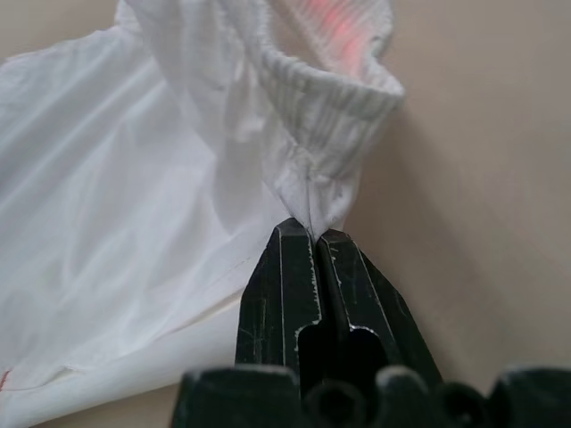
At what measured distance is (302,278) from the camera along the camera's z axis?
6.5 centimetres

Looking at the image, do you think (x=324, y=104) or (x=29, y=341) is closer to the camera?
(x=324, y=104)

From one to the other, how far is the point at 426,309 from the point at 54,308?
0.157 metres

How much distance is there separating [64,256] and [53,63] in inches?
5.35

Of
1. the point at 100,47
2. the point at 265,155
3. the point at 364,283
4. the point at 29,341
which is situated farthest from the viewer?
the point at 100,47

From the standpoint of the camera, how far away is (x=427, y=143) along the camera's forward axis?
0.129 meters

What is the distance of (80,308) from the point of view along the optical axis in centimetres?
15.9

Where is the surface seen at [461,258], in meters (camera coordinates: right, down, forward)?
(0.056, 0.014, 0.109)

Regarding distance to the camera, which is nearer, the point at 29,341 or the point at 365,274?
the point at 365,274

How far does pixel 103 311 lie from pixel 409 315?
0.141 metres

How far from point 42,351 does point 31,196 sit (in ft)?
0.282

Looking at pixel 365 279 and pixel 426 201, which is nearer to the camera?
pixel 365 279

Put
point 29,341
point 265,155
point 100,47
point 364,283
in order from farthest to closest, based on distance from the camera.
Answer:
point 100,47 > point 29,341 > point 265,155 > point 364,283

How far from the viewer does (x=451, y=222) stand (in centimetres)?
11.5

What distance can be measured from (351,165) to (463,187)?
0.195 ft

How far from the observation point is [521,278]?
0.342 feet

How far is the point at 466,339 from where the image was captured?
100mm

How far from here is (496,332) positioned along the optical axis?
99 mm

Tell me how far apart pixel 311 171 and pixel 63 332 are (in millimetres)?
140

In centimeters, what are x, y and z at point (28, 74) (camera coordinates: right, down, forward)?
(-16.4, -8.9, 22.8)

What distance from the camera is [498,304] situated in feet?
0.335

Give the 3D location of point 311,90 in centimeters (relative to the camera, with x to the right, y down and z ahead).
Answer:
(0.6, -2.5, 7.2)

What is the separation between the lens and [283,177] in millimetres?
85
